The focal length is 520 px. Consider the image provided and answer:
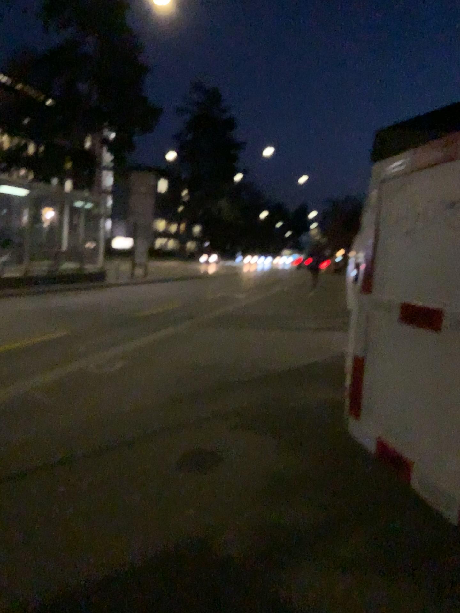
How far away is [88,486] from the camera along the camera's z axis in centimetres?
292

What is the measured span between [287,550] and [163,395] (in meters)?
2.60

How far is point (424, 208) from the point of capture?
126 inches

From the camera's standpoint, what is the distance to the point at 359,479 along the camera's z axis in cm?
324

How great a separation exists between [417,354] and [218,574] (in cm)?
176

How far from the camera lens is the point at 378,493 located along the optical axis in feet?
10.0

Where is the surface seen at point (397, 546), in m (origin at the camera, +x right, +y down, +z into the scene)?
(0.82, 1.20, 2.51)

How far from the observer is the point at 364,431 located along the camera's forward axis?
153 inches

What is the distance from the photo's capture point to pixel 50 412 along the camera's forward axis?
163 inches

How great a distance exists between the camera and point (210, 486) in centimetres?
302

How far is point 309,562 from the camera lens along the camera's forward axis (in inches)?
90.9

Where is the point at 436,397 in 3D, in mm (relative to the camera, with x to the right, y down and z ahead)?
(1180, 557, 2938)

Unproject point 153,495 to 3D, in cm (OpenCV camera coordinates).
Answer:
(-42, 108, 285)

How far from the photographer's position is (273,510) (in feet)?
9.12

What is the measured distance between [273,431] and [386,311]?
1293mm

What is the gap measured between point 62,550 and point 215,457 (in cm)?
134

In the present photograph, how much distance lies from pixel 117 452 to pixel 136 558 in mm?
1206
